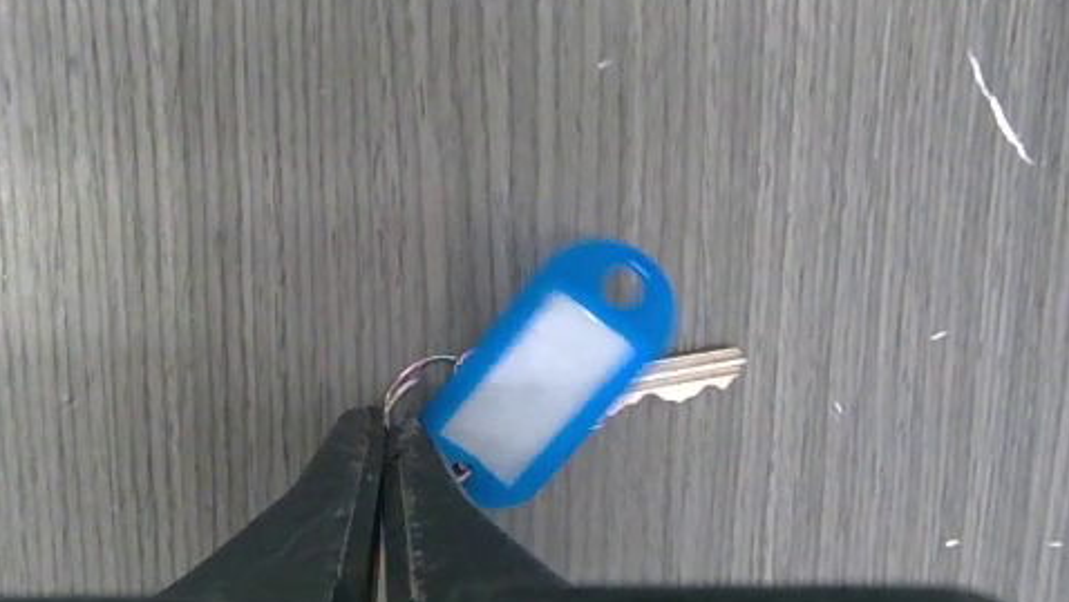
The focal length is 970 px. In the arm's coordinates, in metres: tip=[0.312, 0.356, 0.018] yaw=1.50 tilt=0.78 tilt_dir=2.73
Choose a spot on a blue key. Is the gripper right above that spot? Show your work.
Blue key: at (551, 372)
Where the gripper would land: (372, 435)
Offset right in the image ≈ 0.024 m
Offset up in the image ≈ 0.011 m
Image right, in the arm's axes = (cos(yaw), sin(yaw)) = (cos(1.50), sin(1.50)) = (0.071, 0.997)
Image up, in the arm's axes = (-sin(yaw), cos(yaw)) = (-0.997, 0.071)
Move = offset right × image right + offset up × image up = 0.024 × (0.071, 0.997) + 0.011 × (-0.997, 0.071) = (-0.009, 0.025) m
Target = tip + move = (0.312, 0.356) + (-0.009, 0.025) = (0.303, 0.381) m
Distance to move = √((-0.009)² + 0.025²) = 0.027 m
Lined up (within 0.02 m)? 0.027 ≥ 0.02, so no
